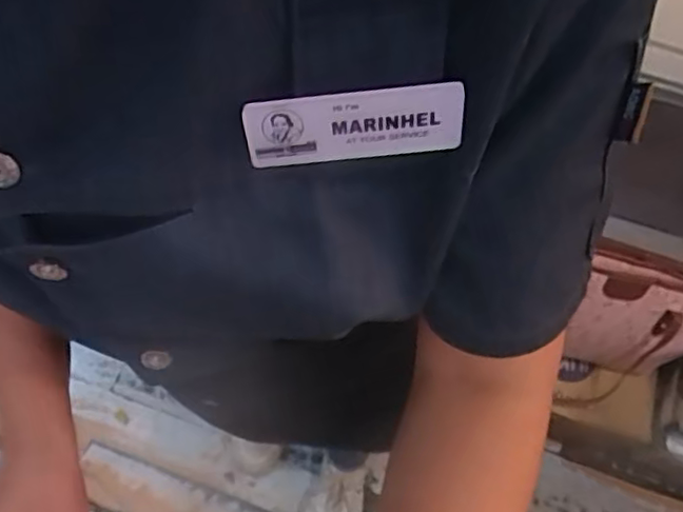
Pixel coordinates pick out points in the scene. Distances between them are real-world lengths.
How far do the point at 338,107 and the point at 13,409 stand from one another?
0.926ft

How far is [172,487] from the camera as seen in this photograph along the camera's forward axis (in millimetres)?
1196

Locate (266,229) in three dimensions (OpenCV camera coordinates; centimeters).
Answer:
(-3.0, -1.1, 24.8)

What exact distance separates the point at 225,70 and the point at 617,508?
4.302ft

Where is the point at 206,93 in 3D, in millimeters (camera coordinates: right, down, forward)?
(-45, -55, 212)

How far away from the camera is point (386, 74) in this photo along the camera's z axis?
8.56 inches

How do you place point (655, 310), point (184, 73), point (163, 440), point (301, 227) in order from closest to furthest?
point (184, 73)
point (301, 227)
point (655, 310)
point (163, 440)

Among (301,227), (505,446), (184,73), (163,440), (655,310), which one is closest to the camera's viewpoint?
(184,73)

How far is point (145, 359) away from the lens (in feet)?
1.112

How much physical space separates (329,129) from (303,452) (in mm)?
1129

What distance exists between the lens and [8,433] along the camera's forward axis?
1.186 feet

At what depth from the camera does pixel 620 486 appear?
1.269 metres

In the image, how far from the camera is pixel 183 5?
0.637 feet

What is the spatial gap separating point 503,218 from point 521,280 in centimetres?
3.3

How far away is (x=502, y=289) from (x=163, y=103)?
0.156 meters

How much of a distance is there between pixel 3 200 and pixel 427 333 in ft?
0.694

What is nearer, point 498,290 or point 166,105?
point 166,105

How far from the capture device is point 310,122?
221 mm

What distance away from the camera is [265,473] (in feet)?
4.097

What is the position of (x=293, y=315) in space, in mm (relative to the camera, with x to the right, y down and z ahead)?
(-20, 24, 261)

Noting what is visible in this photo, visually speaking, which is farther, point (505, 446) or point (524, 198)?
point (505, 446)

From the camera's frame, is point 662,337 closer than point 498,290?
No

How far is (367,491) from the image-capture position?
1.234 meters
